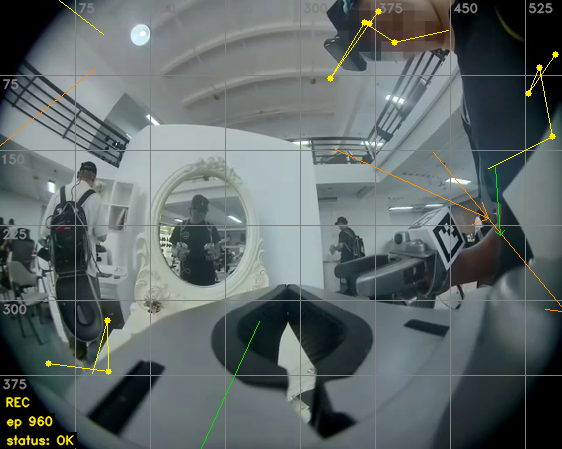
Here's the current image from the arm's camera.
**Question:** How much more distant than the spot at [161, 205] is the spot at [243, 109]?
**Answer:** About 3141 millimeters.

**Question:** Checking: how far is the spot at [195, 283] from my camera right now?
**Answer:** About 534 millimeters.

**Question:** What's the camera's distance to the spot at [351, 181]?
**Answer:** About 2755 millimeters.

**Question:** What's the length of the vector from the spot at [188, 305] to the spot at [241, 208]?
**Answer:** About 583 millimeters.

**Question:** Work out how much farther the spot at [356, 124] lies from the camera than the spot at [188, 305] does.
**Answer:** About 2992 millimeters.

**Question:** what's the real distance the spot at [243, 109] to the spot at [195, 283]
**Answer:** About 5267 millimeters.

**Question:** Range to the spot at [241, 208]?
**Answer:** About 780 millimeters.

